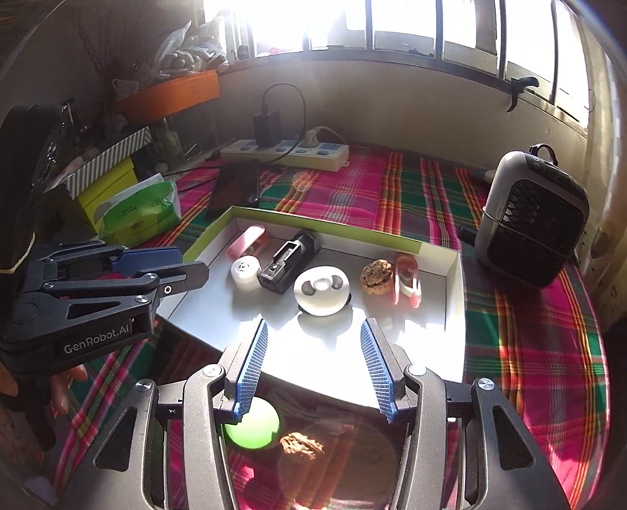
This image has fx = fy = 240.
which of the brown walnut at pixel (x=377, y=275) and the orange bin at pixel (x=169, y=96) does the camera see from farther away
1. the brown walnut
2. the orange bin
2
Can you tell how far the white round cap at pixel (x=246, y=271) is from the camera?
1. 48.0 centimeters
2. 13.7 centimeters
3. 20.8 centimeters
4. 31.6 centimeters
3
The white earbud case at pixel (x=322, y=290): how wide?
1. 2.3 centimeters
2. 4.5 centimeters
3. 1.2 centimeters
2
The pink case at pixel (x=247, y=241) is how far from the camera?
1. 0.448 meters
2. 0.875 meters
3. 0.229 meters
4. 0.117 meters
3
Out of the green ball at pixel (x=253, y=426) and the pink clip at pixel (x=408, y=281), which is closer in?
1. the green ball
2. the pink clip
1
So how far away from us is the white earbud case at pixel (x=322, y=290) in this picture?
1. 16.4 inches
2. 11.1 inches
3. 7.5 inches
3
